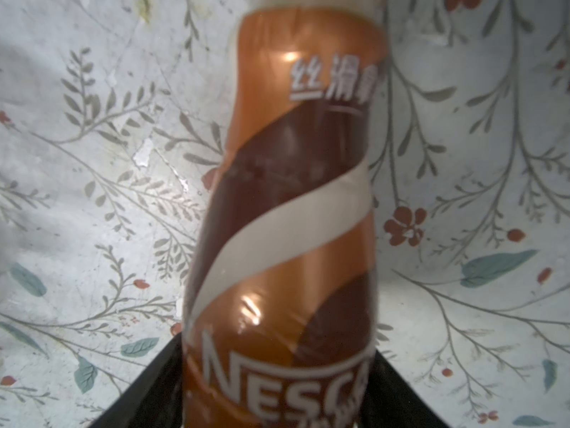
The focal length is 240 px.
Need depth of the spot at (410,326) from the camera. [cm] Close to 12.9 centimeters.
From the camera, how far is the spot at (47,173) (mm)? It's 82 millimeters away.
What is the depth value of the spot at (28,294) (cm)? 10.4 centimeters, roughly.
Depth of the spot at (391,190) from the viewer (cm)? 9.6 centimeters, roughly.
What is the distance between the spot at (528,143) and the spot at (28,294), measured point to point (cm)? 21.6 centimeters
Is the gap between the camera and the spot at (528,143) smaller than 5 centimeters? No.
